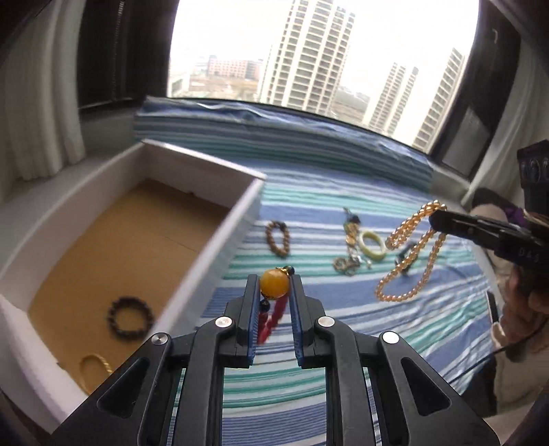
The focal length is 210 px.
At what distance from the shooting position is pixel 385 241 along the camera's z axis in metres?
0.477

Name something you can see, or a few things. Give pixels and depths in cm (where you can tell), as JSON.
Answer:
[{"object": "red bead bracelet", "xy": [271, 317]}, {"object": "white box", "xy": [240, 220], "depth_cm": 30.4}, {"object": "gold chain", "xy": [94, 365]}, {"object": "dark bead bracelet", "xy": [129, 319]}]

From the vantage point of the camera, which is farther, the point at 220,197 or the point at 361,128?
the point at 361,128

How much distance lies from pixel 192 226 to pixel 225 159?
0.961ft

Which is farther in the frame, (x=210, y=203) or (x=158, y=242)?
(x=210, y=203)

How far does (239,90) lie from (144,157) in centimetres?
41.3

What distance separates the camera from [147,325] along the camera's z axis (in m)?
0.235

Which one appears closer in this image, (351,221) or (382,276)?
(382,276)

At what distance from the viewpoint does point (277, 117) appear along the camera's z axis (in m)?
0.583

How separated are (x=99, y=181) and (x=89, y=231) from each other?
0.327 feet

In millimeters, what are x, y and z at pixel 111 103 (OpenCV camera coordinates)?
(-579, -446, 498)

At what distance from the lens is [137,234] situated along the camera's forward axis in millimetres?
334

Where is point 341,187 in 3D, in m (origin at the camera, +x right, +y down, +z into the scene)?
(0.206, -0.122, 0.606)

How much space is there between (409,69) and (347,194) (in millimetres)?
664

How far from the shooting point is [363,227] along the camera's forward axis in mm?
497

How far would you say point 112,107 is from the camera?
1.628 ft

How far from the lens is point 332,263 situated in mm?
396

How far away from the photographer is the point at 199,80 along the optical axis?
0.557m
